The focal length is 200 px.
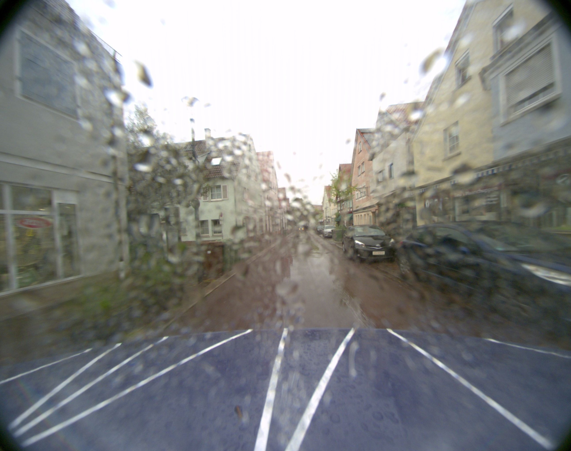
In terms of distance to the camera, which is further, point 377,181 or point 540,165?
point 377,181

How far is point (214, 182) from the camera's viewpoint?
58.8 ft

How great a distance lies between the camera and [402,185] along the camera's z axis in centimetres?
1448

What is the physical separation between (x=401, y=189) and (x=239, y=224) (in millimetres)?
13199

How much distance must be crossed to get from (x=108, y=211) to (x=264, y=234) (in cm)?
1992

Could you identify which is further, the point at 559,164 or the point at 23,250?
the point at 559,164

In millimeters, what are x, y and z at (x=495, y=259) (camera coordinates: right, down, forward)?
(3274, 502, 3147)

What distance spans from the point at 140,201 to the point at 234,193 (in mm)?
9251

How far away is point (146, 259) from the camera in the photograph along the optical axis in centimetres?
966

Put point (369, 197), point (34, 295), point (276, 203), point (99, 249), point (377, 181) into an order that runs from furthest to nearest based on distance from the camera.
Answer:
point (276, 203) > point (369, 197) > point (377, 181) > point (99, 249) > point (34, 295)

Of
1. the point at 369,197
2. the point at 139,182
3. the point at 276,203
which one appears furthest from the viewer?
the point at 276,203

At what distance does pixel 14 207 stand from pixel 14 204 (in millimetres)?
119

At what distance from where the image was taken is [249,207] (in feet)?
66.7

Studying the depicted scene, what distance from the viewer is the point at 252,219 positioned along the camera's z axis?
2107 cm

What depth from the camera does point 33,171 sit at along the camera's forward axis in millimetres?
4205

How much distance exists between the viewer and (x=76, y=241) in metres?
6.08

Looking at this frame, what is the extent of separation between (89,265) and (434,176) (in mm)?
14882

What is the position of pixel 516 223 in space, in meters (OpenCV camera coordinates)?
(7.93, -0.15, 6.92)

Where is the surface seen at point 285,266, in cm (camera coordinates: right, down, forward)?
(-6, 163, 843)

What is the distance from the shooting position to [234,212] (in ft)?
58.1

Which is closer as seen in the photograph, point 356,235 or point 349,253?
point 356,235

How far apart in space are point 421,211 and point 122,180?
48.3 feet

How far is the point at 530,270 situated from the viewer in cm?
278
